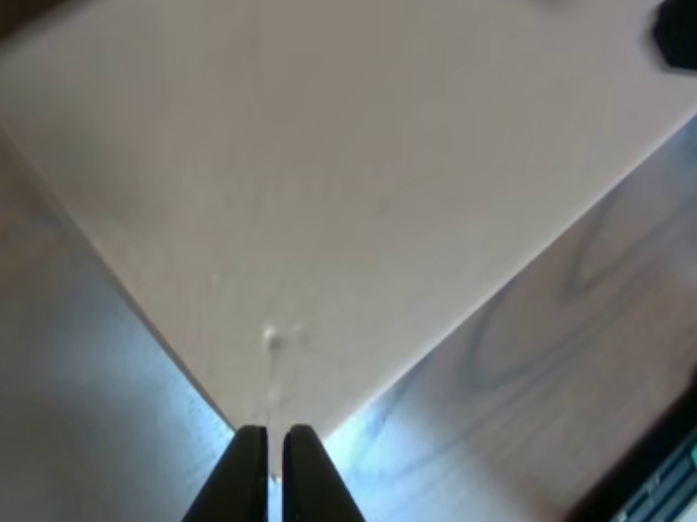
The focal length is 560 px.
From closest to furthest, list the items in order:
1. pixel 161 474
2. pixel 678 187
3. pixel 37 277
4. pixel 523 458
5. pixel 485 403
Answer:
pixel 37 277 < pixel 161 474 < pixel 485 403 < pixel 523 458 < pixel 678 187

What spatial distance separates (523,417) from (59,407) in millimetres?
295

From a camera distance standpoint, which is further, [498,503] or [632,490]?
[632,490]

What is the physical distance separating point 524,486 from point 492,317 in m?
0.132

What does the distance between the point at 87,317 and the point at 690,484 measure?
0.462 m

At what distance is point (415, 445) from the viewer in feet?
1.178

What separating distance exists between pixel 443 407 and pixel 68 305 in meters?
0.233

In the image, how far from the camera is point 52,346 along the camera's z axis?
24.7cm

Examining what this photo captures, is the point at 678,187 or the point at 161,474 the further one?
the point at 678,187

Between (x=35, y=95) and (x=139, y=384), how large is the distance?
16.9cm

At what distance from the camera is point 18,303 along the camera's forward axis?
23.7cm

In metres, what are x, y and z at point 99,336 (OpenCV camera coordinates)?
(-0.119, 0.036, 0.257)

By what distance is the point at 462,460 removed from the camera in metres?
0.380

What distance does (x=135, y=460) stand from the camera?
0.902ft

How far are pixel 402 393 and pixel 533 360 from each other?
10.3 centimetres

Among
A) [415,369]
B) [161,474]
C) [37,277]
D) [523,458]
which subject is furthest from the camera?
[523,458]

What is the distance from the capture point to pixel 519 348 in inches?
15.24

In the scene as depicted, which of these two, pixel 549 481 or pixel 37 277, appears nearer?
pixel 37 277

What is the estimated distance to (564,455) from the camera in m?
0.425

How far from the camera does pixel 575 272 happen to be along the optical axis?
40.0cm

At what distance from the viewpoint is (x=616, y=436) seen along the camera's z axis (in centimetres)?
44.8

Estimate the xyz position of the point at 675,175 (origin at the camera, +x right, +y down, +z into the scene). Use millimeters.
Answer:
(230, -61, 431)

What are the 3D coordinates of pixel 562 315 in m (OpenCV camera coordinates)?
(0.142, 0.037, 0.401)
